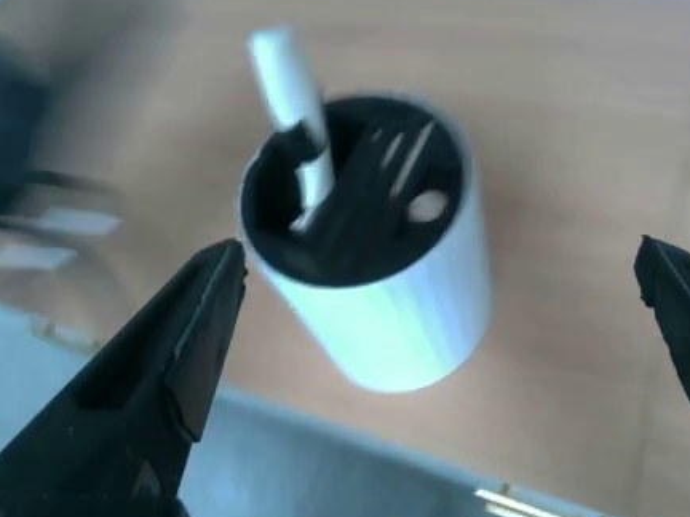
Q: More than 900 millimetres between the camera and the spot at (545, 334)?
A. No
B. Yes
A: A
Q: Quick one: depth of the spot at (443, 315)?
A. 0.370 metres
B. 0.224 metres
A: A
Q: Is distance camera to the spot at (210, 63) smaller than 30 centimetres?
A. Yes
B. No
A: B
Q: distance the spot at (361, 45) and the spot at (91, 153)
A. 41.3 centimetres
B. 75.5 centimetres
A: A
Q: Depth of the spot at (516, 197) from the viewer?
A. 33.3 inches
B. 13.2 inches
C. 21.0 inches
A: C
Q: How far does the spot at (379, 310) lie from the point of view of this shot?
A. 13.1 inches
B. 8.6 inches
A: A
